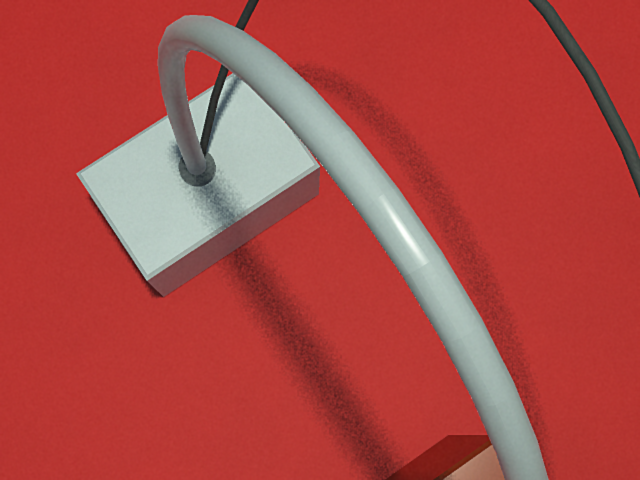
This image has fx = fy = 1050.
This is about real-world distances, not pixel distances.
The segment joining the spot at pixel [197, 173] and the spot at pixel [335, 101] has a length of 0.120 meters.
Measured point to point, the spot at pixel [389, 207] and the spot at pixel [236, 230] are 0.338 meters apart.
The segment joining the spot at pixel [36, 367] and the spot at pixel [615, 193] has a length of 0.343 meters.
